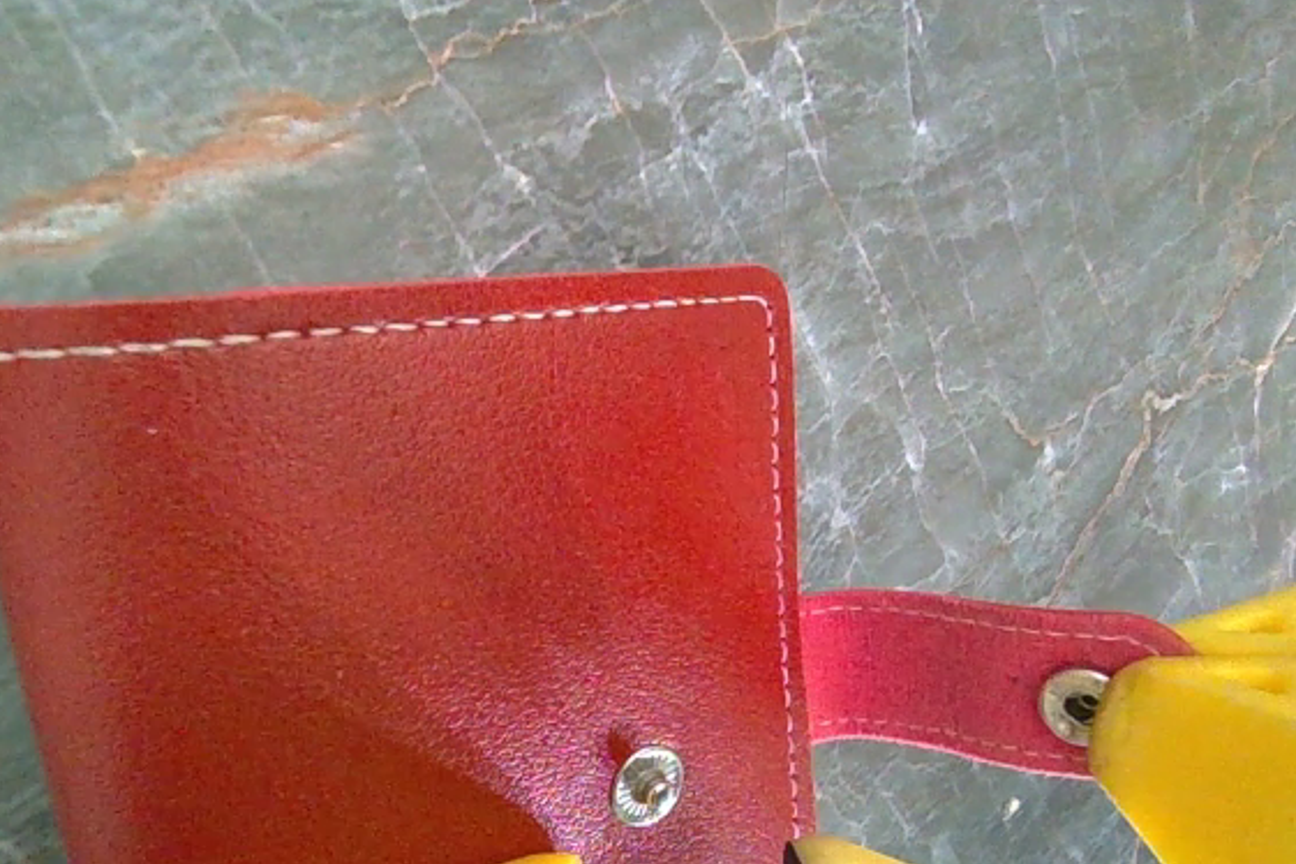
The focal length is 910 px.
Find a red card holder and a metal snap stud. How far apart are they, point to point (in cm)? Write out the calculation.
Red card holder: at (366, 567), depth ≈ 7.8 cm
Metal snap stud: at (648, 781), depth ≈ 9.7 cm
Difference in the image plane ≈ 3.3 cm
Depth difference = 9.7 - 7.8 = 1.9 cm
Distance = √(difference in the image plane² + depth difference²) = √(3.3² + 1.9²) = 3.8 cm
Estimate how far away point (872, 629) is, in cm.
11.8
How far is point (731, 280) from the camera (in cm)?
9.6
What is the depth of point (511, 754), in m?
0.088
